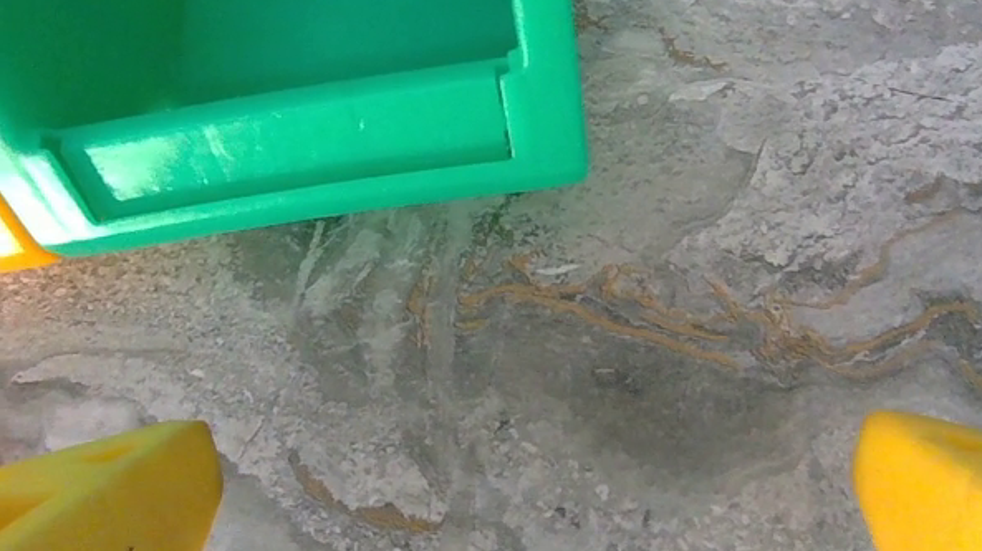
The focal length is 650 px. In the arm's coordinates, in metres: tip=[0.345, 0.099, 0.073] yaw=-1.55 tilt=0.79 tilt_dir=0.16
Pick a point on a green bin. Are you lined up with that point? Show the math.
Green bin: at (280, 14)
Going straight down, the gripper lands at: (572, 441)
Offset right in the picture ~ -0.080 m
Offset up in the picture ~ 0.118 m
Picture right, in the arm's axes = (cos(yaw), sin(yaw)) = (cos(-1.55), sin(-1.55)) = (0.021, -1.000)
Picture up, in the arm's axes = (-sin(yaw), cos(yaw)) = (1.000, 0.021)
Move = offset right * picture right + offset up * picture up = -0.080 * (0.021, -1.000) + 0.118 * (1.000, 0.021) = (0.116, 0.082) m
Goal = tip + move = (0.345, 0.099) + (0.116, 0.082) = (0.461, 0.181) m
Length of the move = sqrt(0.116**2 + 0.082**2) = 0.142 m
Lined up (within 0.02 m)? 0.142 >= 0.02, so no
